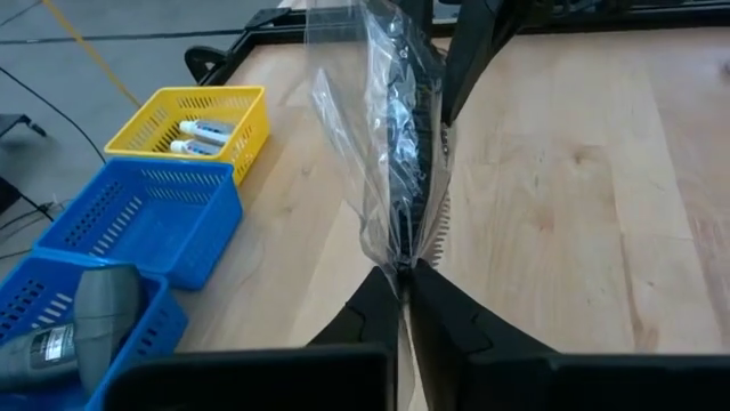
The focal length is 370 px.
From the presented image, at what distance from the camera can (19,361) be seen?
0.26 metres

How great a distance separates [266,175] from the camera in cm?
40.1

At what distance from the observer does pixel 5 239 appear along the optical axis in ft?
5.74

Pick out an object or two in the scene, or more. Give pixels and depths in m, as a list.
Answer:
- grey bottle (80, 314): 0.233 m

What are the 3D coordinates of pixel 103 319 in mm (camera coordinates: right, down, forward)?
(-170, 71, 235)

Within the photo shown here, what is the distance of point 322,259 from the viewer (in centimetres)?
31.9

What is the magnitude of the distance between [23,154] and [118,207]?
8.553 feet

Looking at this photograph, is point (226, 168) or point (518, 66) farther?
point (518, 66)

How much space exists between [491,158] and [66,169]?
245.6cm

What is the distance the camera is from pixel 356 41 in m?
0.12

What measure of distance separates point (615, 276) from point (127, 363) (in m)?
0.34

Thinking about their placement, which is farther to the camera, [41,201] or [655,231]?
[41,201]

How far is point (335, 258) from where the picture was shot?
318mm

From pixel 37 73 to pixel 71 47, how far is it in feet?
1.29

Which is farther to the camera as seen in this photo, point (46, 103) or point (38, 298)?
point (46, 103)

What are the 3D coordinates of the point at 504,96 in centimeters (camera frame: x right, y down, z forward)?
(15.2, -12.5, 40.8)

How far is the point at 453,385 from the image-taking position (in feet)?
0.21

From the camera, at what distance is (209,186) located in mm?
360
